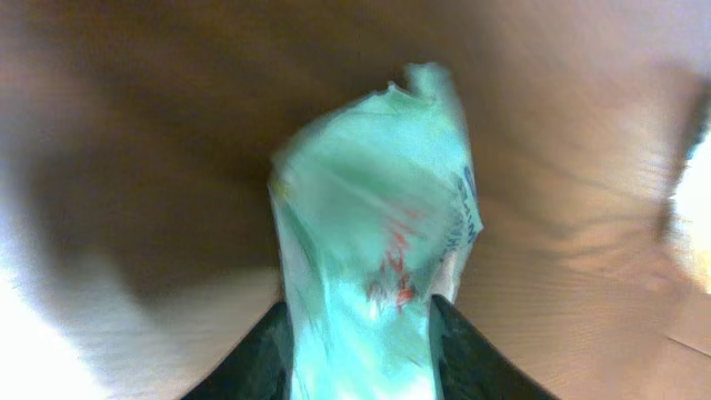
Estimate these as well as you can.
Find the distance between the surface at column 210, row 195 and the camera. about 9.4cm
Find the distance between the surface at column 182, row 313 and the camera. about 9.8cm
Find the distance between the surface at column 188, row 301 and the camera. about 9.8cm
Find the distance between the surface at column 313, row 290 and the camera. about 11.2cm
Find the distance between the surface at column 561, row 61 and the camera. about 17.5cm
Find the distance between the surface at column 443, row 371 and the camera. about 7.5cm
